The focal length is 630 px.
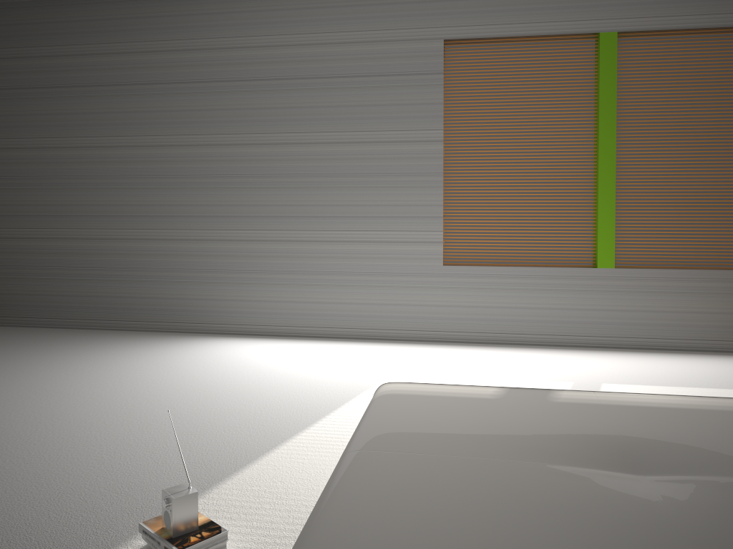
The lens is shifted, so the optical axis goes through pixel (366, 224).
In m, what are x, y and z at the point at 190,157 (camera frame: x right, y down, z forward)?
(-1.61, -0.61, 5.80)

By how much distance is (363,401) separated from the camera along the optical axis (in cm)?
383

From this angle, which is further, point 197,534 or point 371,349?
point 371,349

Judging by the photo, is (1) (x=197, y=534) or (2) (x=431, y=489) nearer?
(2) (x=431, y=489)

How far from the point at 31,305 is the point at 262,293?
234 cm

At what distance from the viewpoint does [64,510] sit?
2.46 metres

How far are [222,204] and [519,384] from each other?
3077 millimetres

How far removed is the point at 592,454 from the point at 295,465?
158cm

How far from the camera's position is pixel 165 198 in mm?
5856

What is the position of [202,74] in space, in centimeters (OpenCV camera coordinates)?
(-149, -136, 576)

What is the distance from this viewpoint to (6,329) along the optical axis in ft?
19.9

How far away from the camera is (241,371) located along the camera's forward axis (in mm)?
4517

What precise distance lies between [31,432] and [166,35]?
12.4ft

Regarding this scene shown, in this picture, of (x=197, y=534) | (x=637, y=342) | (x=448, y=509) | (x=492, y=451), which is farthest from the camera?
(x=637, y=342)

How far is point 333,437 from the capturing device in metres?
3.23

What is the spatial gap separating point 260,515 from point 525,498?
1.34 meters

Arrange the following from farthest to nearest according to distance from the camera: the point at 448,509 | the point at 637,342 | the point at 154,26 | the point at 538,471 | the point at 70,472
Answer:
the point at 154,26 → the point at 637,342 → the point at 70,472 → the point at 538,471 → the point at 448,509

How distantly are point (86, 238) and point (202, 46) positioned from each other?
2122mm

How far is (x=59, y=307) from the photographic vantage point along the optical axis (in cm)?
607

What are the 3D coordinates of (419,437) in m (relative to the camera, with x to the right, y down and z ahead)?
(0.15, 0.62, 1.83)

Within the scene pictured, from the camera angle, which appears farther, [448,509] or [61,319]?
[61,319]

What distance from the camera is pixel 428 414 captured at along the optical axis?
2026 mm

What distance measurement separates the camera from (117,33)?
588 cm
